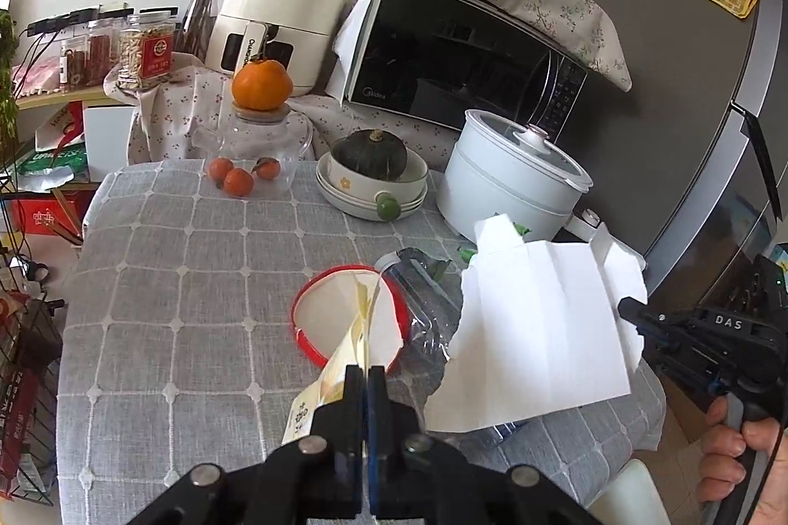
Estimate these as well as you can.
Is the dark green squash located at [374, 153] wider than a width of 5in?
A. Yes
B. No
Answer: B
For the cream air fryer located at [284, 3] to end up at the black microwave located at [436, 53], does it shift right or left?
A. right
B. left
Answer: A
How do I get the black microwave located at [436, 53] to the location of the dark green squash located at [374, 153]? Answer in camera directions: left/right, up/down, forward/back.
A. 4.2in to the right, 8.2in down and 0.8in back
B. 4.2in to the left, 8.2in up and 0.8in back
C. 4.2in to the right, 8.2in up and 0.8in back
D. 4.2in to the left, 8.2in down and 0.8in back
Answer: D
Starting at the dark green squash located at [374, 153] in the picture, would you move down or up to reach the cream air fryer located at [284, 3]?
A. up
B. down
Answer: A
